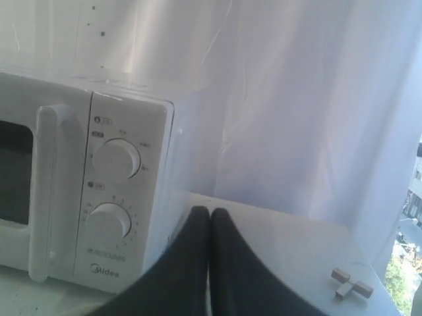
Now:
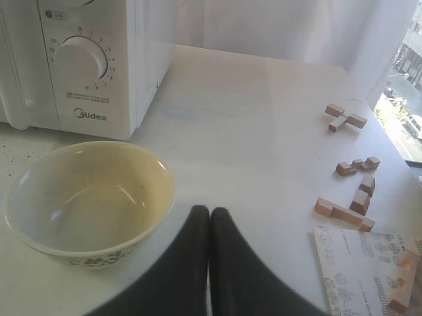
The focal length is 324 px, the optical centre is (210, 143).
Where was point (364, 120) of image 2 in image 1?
[371, 290]
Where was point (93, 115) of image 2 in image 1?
[107, 271]
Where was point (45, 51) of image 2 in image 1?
[79, 212]
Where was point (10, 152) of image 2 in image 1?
[21, 303]
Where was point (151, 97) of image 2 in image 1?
[162, 249]
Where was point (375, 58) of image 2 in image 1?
[376, 219]
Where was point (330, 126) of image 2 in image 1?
[336, 294]
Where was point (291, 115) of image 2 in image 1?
[298, 277]
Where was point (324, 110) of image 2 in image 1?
[331, 274]
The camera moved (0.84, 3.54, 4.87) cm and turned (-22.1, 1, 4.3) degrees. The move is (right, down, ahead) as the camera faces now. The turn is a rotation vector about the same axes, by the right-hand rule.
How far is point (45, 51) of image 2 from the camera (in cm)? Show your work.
In image 1: (79, 212)
Lens distortion: small
Corrected for the turn = (79, 212) rotated by (22.1, -1, -4.3) degrees = (75, 95)
Shift in y = 95 − 51 = 44 px
Pixels from centre = 95 − 143 = -48 px
Depth = (focal length × move down − pixels from centre × move ahead) ÷ shift = (324 × 3.54 − (-48) × 4.87) ÷ 44 = (1146.96 − (-233.76)) ÷ 44 = 1380.72 ÷ 44 = 31.4 cm
